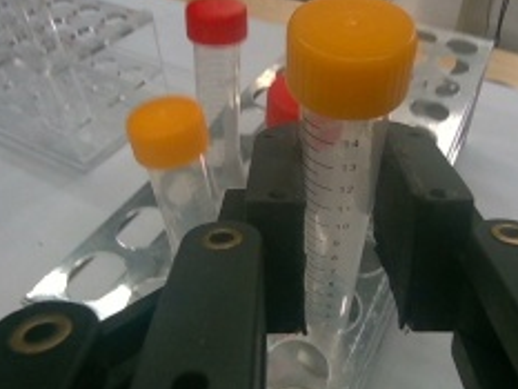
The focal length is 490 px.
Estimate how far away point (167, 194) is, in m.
0.137
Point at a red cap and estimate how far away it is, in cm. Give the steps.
Position in the image: (216, 27)
Endpoints: (187, 20), (245, 20)
Size in pixels = 245 - 187 = 58 px
Actual size ~ 1.9 cm
Distance = focal length * actual size / size in pixels = 490 * 1.9 / 58 = 16.1 cm
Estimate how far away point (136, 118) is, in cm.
12.9
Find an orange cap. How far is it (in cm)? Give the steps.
Position in the image: (352, 30)
Endpoints: (287, 56), (414, 56)
Size in pixels = 414 - 287 = 127 px
Actual size ~ 1.9 cm
Distance = focal length * actual size / size in pixels = 490 * 1.9 / 127 = 7.3 cm
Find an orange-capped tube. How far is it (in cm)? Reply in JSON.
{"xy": [167, 138], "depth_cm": 12.4}
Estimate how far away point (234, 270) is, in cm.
6.5
